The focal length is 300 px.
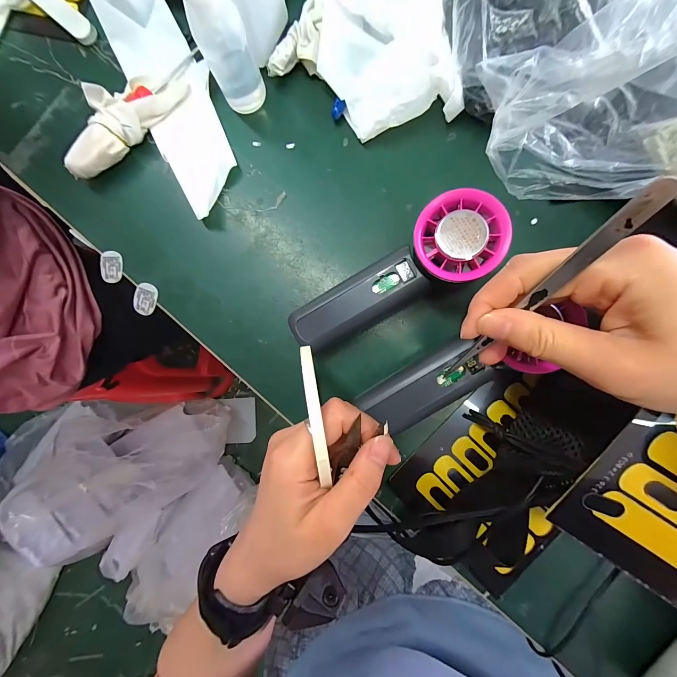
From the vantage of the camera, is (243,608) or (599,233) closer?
(599,233)

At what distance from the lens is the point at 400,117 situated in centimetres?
23.8

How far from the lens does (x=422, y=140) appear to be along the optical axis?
254 millimetres

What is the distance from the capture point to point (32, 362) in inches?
14.18

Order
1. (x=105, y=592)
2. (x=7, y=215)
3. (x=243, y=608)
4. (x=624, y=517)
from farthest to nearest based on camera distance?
1. (x=105, y=592)
2. (x=7, y=215)
3. (x=243, y=608)
4. (x=624, y=517)

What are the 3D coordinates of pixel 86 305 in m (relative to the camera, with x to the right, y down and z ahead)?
(-0.327, -0.042, 0.394)

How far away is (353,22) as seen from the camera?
9.26 inches

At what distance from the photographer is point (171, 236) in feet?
0.853

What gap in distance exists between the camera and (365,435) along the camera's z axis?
0.557 ft

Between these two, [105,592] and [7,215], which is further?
[105,592]

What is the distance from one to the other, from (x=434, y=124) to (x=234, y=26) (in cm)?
16.0

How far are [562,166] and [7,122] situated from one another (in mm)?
459

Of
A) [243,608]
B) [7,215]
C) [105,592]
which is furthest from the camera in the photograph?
[105,592]

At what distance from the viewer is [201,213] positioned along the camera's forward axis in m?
0.252

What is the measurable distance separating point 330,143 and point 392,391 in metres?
0.210

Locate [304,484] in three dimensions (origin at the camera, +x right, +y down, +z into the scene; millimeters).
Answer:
(-18, 77, 159)

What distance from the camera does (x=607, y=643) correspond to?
0.234m

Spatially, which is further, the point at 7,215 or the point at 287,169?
the point at 7,215

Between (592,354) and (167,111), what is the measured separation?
1.140 feet

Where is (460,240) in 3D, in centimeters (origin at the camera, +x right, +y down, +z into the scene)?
(7.7, -6.2, 19.2)

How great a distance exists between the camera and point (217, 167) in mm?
257

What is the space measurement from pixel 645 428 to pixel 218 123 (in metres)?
0.361

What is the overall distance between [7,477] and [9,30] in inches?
44.75
